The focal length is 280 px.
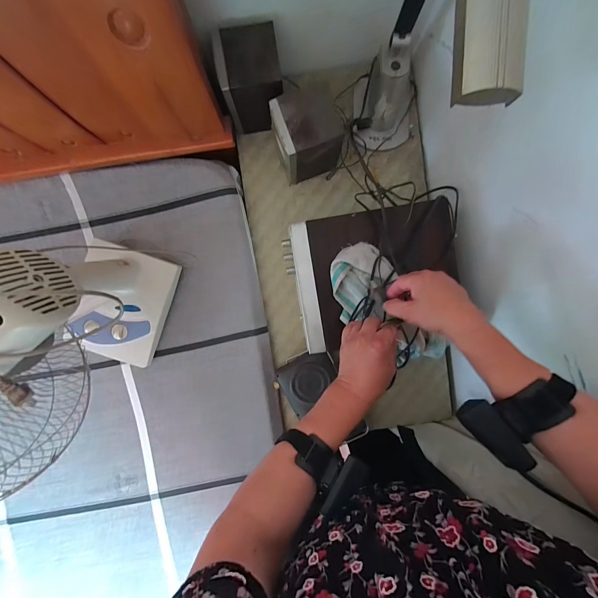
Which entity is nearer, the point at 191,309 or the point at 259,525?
the point at 259,525

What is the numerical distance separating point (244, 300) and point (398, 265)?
307 mm

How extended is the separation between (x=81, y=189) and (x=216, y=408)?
0.528 meters

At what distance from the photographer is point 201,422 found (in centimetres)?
60.4

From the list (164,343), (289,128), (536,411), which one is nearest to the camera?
(536,411)

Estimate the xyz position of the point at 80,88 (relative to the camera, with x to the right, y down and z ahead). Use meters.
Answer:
(-0.317, -0.307, 0.410)

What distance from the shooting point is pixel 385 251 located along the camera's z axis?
1.457 feet

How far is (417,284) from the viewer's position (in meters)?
0.345

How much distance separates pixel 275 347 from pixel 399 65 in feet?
1.931

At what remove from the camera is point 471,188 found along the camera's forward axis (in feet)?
1.610

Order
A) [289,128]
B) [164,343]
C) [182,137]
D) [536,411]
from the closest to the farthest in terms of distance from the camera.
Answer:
[536,411] → [289,128] → [182,137] → [164,343]

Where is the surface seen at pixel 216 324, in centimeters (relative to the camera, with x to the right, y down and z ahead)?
(-17.4, 5.3, 59.6)

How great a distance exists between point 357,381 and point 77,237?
2.032 ft

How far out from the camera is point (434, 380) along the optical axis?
64.5 centimetres

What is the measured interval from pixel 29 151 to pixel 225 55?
1.306 ft

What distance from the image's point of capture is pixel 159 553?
0.596 meters

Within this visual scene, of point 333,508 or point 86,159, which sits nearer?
point 333,508

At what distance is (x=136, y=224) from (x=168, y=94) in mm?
260

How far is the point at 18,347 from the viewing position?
29.9 centimetres

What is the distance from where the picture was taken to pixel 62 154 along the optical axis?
525 millimetres

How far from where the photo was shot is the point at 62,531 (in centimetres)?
59.2

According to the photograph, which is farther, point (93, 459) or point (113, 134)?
point (93, 459)

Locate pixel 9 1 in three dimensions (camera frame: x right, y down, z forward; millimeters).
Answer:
(-300, -308, 292)
